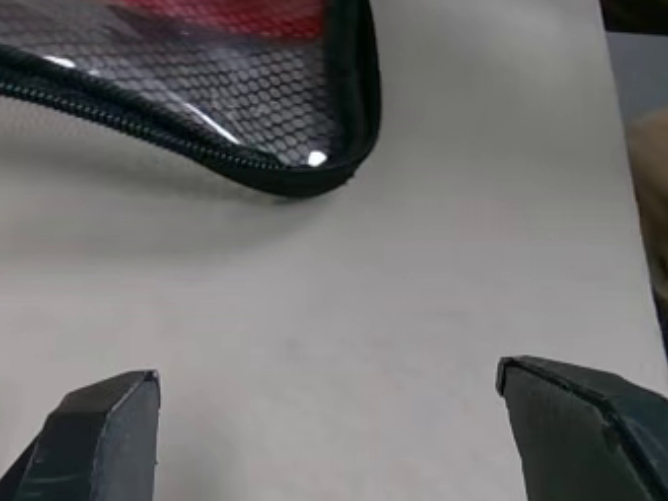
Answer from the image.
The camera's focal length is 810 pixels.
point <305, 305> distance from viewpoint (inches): 6.9
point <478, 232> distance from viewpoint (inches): 8.0
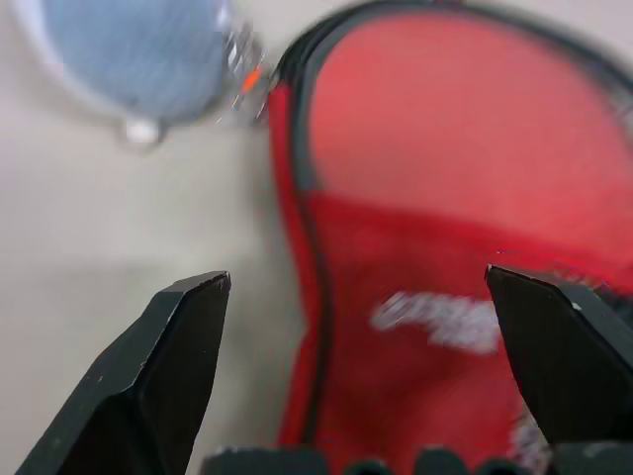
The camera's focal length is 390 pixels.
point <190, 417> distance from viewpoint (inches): 3.0
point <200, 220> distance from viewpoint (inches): 5.5
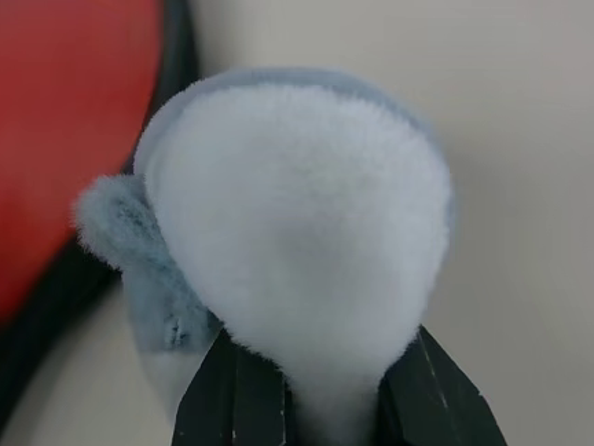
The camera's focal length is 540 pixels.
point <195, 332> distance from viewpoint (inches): 3.4
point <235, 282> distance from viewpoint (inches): 2.6
